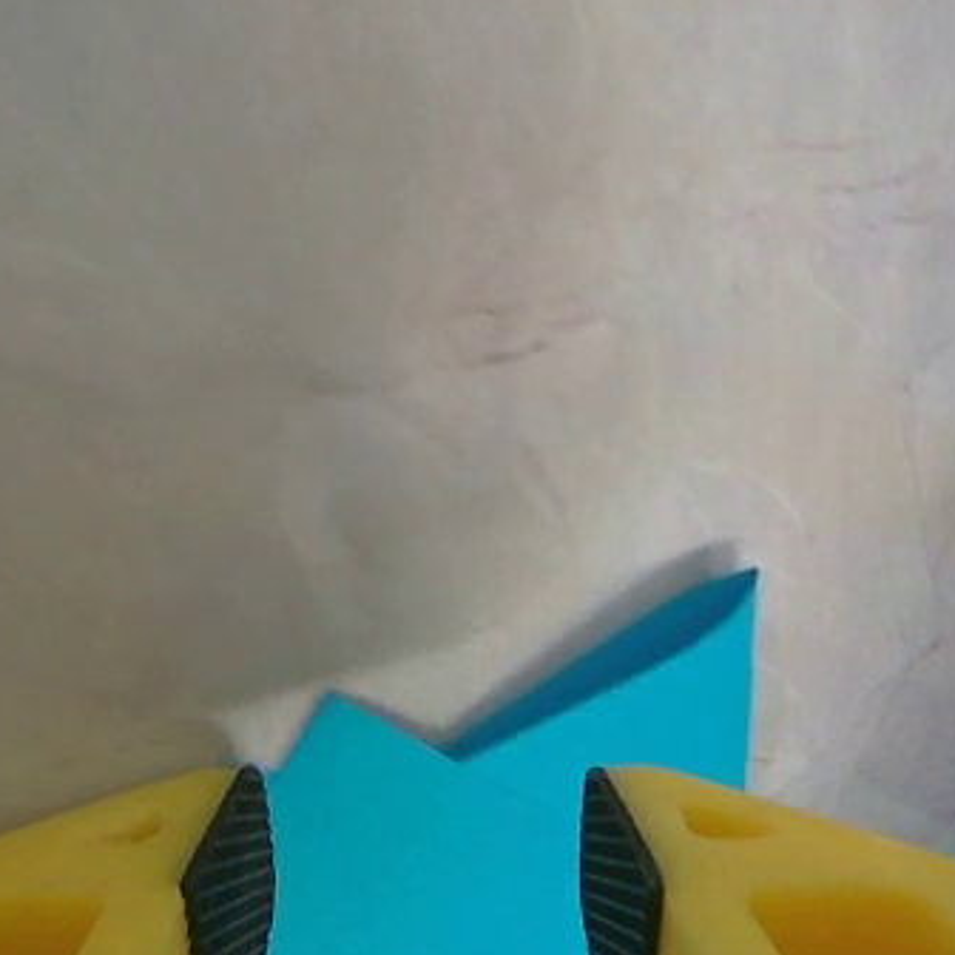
How much up-down offset separates the layered teal paper located at (430, 930) from the TCP's approach line in the tool frame, in inches? Number only. Positive means up. -> -1.0
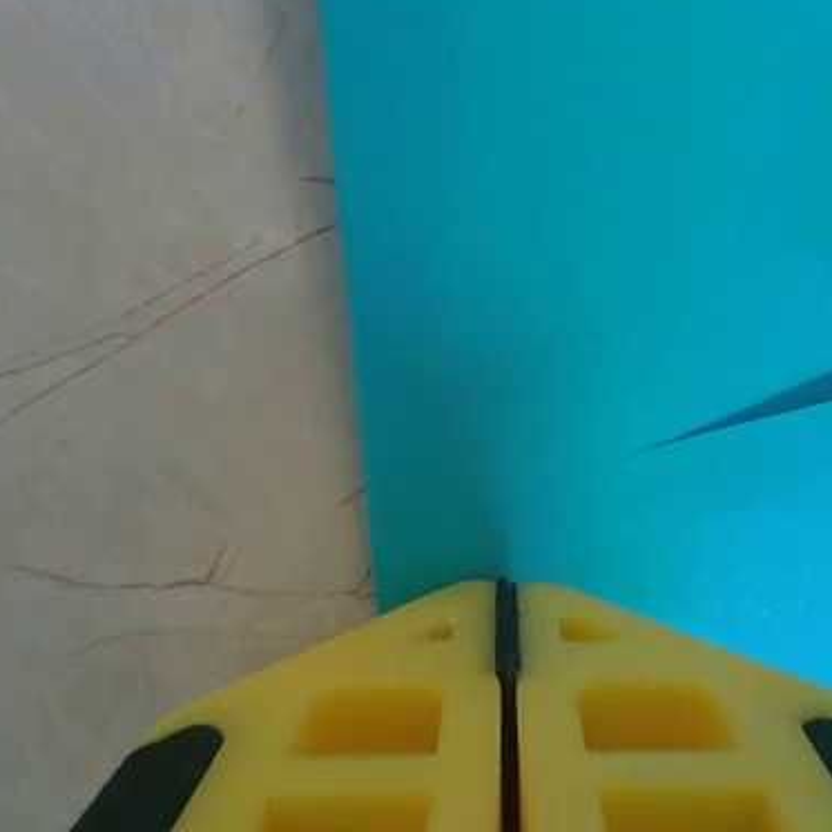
How much up-down offset separates the layered teal paper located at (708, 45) from the TCP's approach line in the tool frame, in inches? Number only. Positive means up. -> +2.2
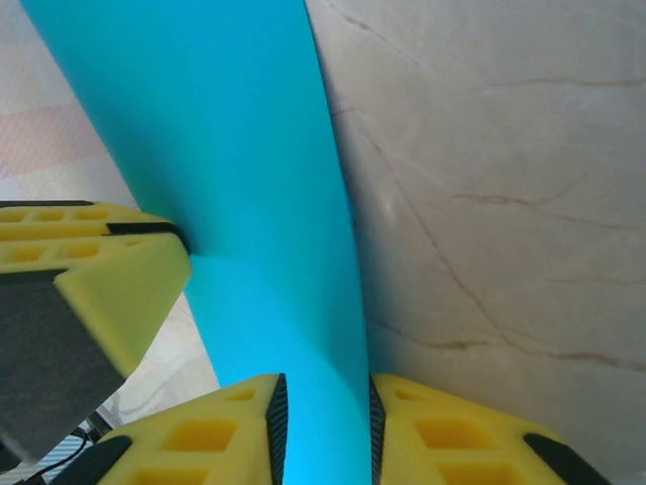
How much up-down offset separates the teal paper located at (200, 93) from the TCP's approach line in the tool frame, in inches? Number only. Count up as positive. -> +2.5
